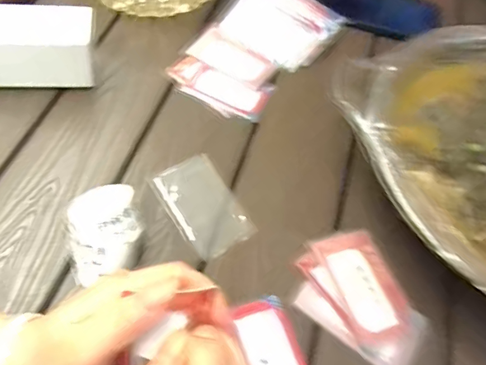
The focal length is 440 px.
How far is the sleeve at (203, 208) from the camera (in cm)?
39.9
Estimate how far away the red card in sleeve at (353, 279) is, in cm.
36.1
